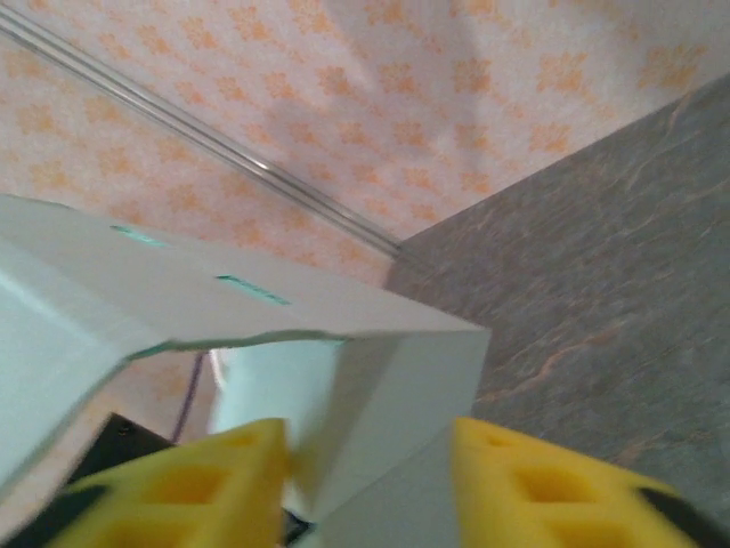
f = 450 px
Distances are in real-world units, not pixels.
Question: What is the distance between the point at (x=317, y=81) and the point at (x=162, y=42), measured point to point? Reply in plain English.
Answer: The Euclidean distance from the point at (x=317, y=81) to the point at (x=162, y=42) measures 24.8 centimetres.

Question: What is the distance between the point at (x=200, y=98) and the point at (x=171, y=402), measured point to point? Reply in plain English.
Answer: The Euclidean distance from the point at (x=200, y=98) to the point at (x=171, y=402) measures 49.6 centimetres.

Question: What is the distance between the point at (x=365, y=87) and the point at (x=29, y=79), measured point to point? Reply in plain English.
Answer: The Euclidean distance from the point at (x=365, y=87) to the point at (x=29, y=79) measures 55.8 centimetres.

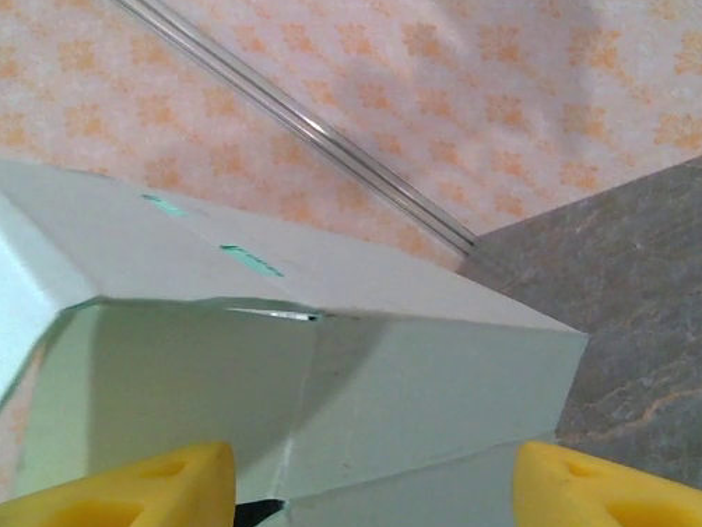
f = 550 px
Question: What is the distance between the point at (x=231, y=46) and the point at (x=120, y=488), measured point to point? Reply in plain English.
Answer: The Euclidean distance from the point at (x=231, y=46) to the point at (x=120, y=488) measures 83.5 centimetres.

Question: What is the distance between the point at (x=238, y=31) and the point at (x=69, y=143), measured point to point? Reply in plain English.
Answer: The Euclidean distance from the point at (x=238, y=31) to the point at (x=69, y=143) measures 27.9 centimetres.

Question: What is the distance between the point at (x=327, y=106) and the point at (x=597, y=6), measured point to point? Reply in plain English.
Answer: The Euclidean distance from the point at (x=327, y=106) to the point at (x=597, y=6) measures 43.5 centimetres.

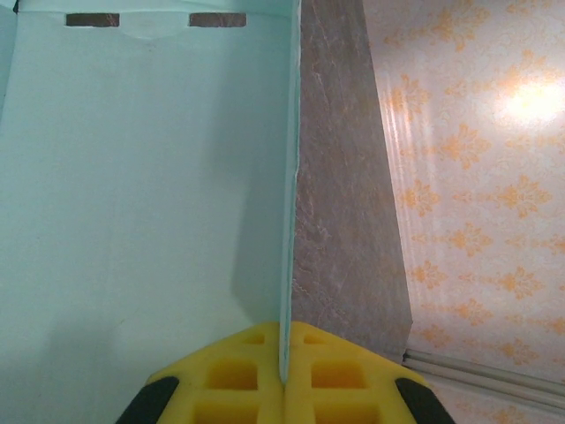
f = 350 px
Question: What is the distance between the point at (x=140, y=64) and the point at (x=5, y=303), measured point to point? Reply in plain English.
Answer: The Euclidean distance from the point at (x=140, y=64) to the point at (x=5, y=303) measures 10.3 centimetres.

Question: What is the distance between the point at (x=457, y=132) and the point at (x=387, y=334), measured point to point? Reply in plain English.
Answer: The Euclidean distance from the point at (x=457, y=132) to the point at (x=387, y=334) measures 29.4 centimetres.

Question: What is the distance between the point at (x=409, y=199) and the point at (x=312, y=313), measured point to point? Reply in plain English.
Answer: The Euclidean distance from the point at (x=409, y=199) to the point at (x=312, y=313) measures 27.3 centimetres.

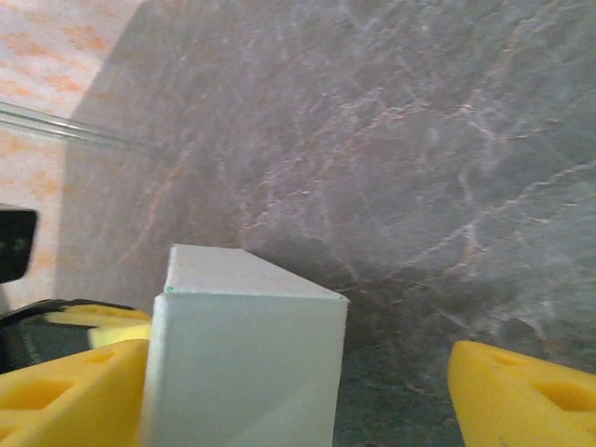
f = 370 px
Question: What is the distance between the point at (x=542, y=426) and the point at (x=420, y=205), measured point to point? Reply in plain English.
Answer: The Euclidean distance from the point at (x=542, y=426) to the point at (x=420, y=205) measures 9.0 centimetres.

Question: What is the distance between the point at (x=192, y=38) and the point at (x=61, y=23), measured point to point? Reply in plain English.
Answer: The Euclidean distance from the point at (x=192, y=38) to the point at (x=61, y=23) measures 28.8 centimetres.

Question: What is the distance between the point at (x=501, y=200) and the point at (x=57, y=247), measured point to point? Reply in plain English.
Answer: The Euclidean distance from the point at (x=501, y=200) to the point at (x=57, y=247) measures 78.8 centimetres.

